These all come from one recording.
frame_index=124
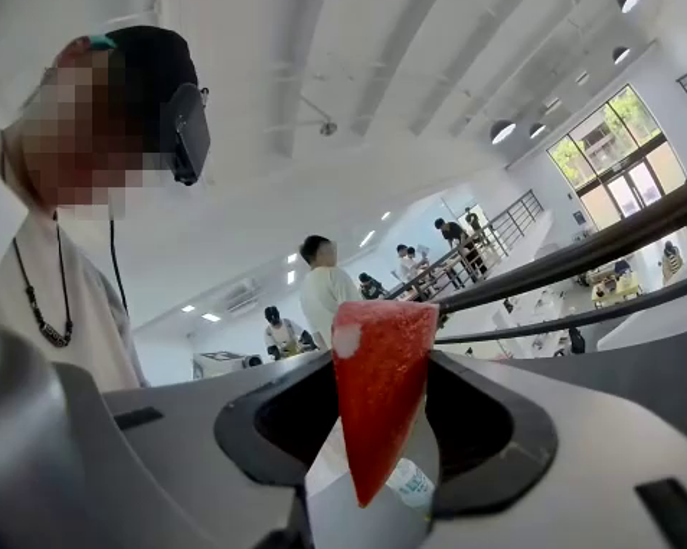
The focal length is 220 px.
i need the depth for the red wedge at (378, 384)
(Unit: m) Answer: 0.085 metres.
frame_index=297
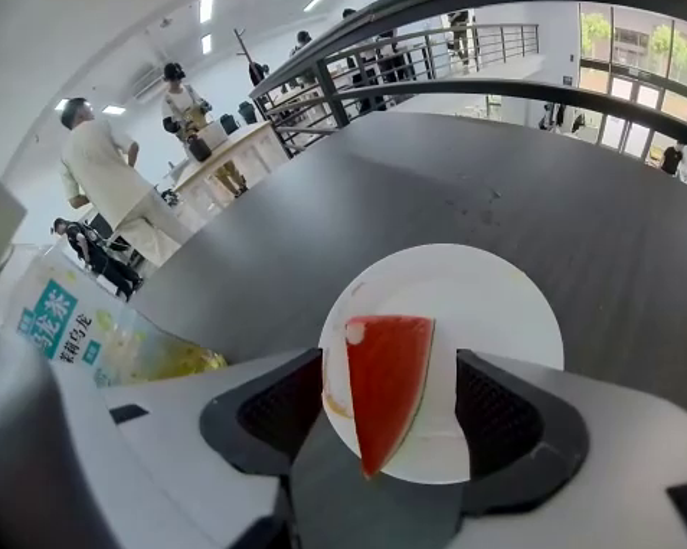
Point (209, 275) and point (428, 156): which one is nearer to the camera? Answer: Point (428, 156).
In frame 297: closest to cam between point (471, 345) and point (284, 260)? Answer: Point (471, 345).
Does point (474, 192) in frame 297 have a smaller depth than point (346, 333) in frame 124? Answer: Nope.
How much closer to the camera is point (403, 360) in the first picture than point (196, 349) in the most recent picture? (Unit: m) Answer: 0.088 metres.
